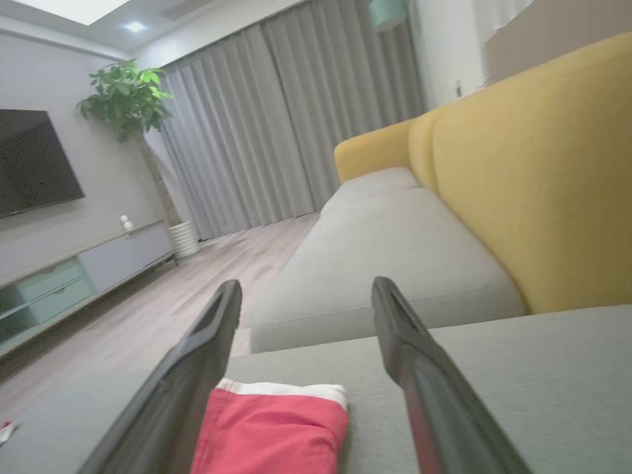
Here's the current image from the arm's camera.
- Camera-to-pixel (x=351, y=134) range? Use a full sentence.
- Pixel (x=351, y=134) has a depth from the camera of 3.70 meters.
- When you look at this photo, can you tell me which of the two, pixel (x=42, y=154) or pixel (x=305, y=87), is positioned farther away from the camera that took it? Use a full sentence.
- In terms of distance to the camera, between pixel (x=42, y=154) and pixel (x=305, y=87) the larger belongs to pixel (x=305, y=87).
- At what distance from the camera does pixel (x=137, y=230) appear? Use a full sentence.
- The camera sees pixel (x=137, y=230) at a depth of 2.81 meters.
- Where along the depth axis is pixel (x=259, y=98), counting from the camera? Use a full sentence.
- The range from the camera to pixel (x=259, y=98) is 3.75 meters.
